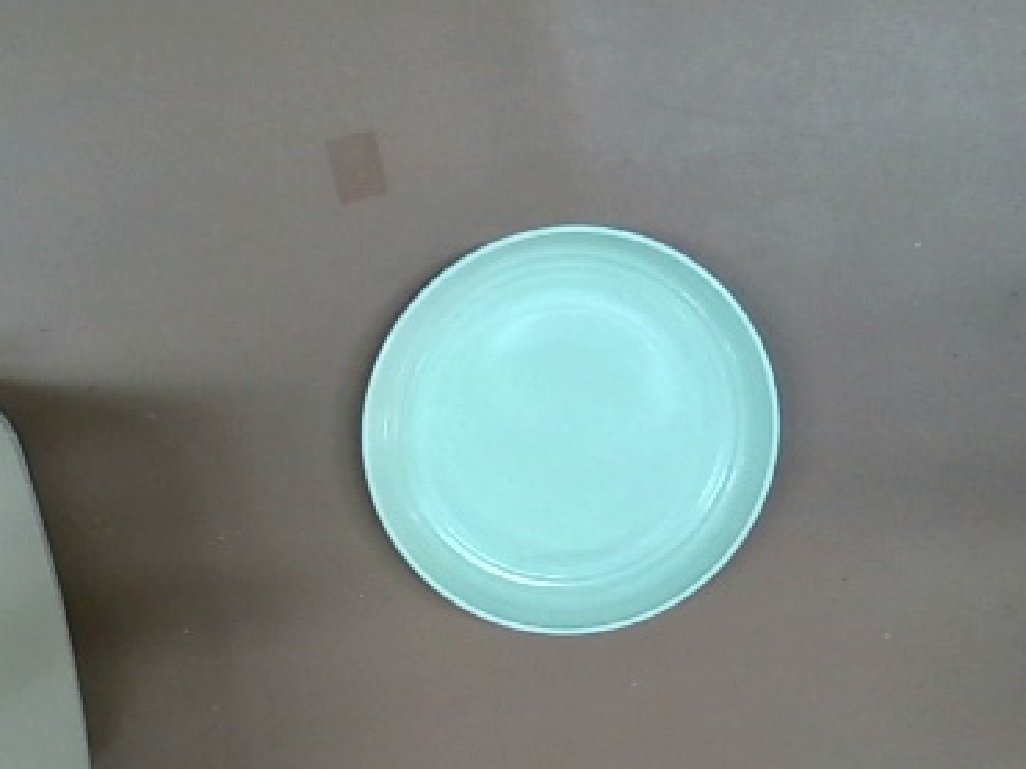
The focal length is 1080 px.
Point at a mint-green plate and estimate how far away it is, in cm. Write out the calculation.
Position in the image: (571, 396)
Edges: (363, 430), (778, 430)
Apparent size = 778 − 363 = 415 px
Physical size ≈ 20.0 cm
Depth = focal length × physical size / apparent size = 1080 × 20.0 / 415 = 52.0 cm
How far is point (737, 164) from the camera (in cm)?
50.5
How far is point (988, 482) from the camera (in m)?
0.542
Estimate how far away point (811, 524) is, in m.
0.546
